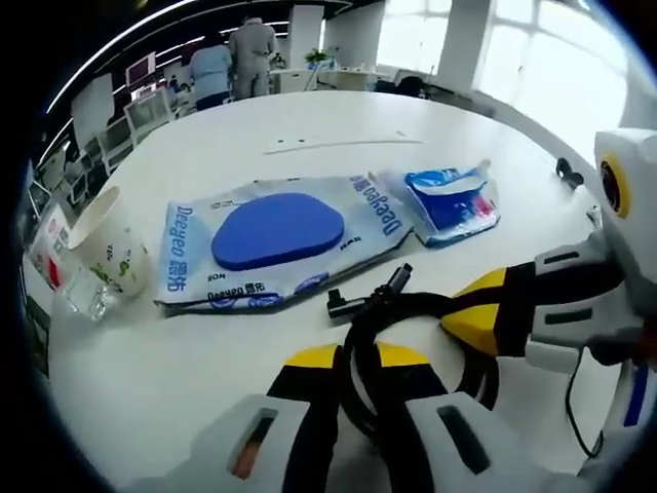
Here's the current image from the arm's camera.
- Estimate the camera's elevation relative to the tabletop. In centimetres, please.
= 13.7
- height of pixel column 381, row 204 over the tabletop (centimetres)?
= 2.1
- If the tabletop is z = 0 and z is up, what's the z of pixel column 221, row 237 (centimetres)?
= 1.5
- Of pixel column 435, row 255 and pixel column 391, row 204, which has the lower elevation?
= pixel column 435, row 255
